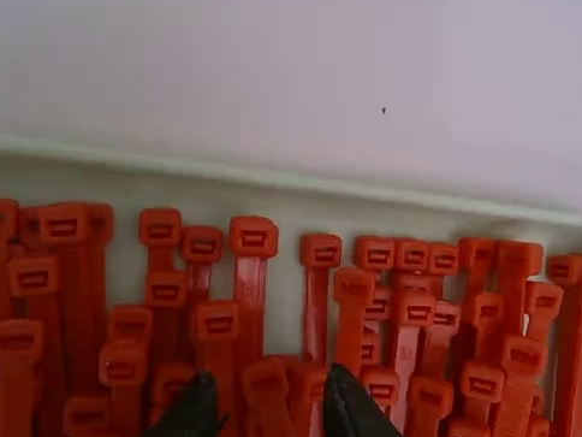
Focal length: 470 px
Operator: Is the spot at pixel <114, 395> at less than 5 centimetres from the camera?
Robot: no
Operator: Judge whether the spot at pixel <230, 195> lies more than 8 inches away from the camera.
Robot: no
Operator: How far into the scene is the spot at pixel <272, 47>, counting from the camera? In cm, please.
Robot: approximately 12 centimetres
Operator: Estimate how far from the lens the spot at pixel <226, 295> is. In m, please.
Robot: approximately 0.11 metres
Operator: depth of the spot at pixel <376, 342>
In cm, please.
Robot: approximately 11 centimetres
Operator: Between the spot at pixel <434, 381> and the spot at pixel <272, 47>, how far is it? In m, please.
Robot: approximately 0.09 metres
